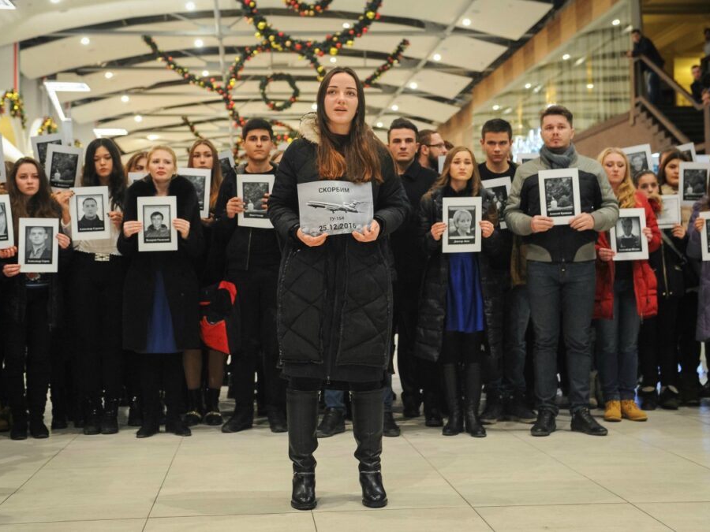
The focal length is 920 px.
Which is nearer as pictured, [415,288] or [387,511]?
[387,511]

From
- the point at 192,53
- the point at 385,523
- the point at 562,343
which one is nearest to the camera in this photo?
the point at 385,523

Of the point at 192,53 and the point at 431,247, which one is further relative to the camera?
the point at 192,53

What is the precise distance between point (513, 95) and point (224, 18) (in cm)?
729

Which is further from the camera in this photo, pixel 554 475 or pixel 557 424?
pixel 557 424

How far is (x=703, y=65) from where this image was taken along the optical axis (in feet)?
44.8

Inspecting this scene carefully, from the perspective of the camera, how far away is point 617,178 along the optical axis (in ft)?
18.0

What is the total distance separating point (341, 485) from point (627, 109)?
14024 millimetres

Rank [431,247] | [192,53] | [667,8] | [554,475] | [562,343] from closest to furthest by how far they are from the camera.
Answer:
[554,475]
[431,247]
[562,343]
[667,8]
[192,53]

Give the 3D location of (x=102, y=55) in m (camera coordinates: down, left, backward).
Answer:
(-4.83, 5.79, -21.06)

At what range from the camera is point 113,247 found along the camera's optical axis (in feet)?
16.7

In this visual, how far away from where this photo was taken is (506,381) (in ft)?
17.8

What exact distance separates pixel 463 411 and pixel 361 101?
209 centimetres

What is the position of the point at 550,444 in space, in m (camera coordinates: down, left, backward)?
(0.87, -0.95, -4.48)

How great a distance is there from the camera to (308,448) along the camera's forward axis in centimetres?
332

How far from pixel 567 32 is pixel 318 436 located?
15.7m

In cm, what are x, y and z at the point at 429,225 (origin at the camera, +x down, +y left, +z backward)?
(-22, -40, -494)

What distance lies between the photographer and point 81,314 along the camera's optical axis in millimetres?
4992

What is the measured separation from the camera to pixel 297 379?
3.37 meters

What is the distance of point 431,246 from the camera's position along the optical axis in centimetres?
486

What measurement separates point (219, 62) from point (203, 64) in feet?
1.40

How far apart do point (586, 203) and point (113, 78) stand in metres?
20.7

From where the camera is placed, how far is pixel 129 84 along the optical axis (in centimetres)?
2442
